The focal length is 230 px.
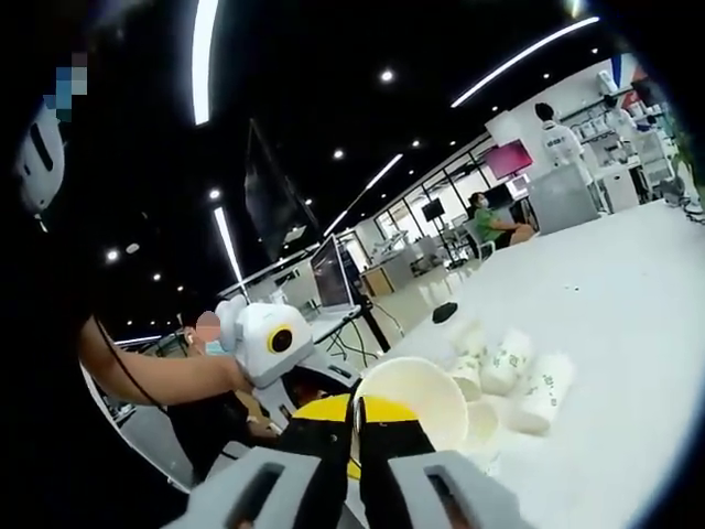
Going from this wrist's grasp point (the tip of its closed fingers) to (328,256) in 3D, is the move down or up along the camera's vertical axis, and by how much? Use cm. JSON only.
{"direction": "up", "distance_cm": 15.4}

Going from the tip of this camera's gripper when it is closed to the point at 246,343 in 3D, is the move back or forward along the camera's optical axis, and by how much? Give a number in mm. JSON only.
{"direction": "forward", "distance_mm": 54}

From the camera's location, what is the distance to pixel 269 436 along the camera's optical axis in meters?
0.782

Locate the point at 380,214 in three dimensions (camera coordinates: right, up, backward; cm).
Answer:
(66.4, 172.2, -548.6)

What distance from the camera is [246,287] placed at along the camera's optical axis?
5.080 meters

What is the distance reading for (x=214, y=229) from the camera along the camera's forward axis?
10.910 feet

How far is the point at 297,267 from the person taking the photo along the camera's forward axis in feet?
16.843

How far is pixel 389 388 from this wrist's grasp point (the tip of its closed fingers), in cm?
1.2

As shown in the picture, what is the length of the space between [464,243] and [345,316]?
4599mm

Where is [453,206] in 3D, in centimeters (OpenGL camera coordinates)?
(237.7, 185.9, -495.2)

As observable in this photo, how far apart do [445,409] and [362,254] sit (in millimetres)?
5368

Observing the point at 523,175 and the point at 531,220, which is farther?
the point at 531,220

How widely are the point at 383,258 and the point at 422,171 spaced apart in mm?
2507

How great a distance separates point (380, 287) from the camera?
17.165ft

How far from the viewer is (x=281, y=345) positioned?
19.5 cm

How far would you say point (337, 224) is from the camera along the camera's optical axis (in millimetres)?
5506

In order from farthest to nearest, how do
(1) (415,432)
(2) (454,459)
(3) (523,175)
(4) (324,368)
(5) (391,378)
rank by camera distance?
1. (3) (523,175)
2. (4) (324,368)
3. (5) (391,378)
4. (1) (415,432)
5. (2) (454,459)

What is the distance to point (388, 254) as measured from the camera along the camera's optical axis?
17.176 feet

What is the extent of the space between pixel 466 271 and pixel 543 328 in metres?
3.822

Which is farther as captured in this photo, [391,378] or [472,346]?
[472,346]

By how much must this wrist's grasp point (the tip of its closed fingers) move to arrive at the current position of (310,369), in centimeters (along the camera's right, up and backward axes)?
(-5.5, -3.1, -9.5)

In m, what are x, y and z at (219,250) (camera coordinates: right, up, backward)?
(-2.655, 0.674, -4.034)

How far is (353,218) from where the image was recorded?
5.504 m

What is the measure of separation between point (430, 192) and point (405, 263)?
6.478 ft

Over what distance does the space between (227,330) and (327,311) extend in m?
0.770

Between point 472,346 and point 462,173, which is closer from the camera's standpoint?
point 472,346

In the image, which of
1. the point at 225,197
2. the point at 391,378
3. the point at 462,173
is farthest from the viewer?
the point at 462,173
